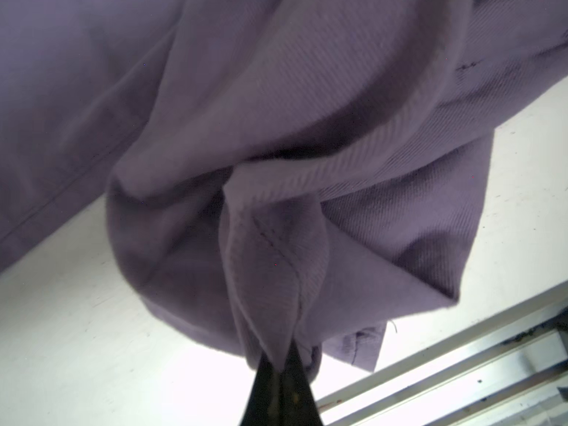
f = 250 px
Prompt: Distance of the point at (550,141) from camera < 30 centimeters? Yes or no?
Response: yes

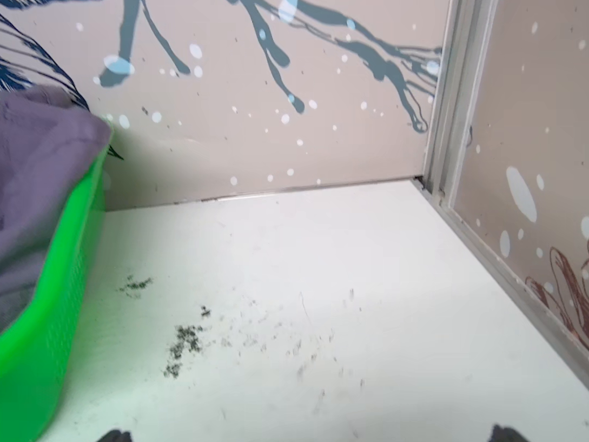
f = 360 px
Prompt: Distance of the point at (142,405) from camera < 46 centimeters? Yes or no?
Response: yes

